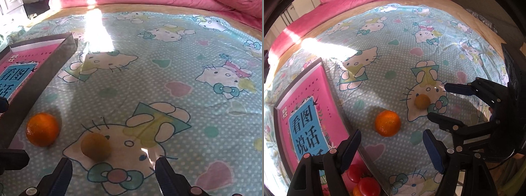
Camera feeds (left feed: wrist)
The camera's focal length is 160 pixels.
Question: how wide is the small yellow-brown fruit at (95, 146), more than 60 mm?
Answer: No.

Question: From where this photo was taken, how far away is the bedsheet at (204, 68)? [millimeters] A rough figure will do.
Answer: 206 mm.

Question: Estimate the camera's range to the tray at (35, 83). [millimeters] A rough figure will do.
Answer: 205 mm.

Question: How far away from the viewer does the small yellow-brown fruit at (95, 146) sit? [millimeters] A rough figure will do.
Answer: 142 mm.

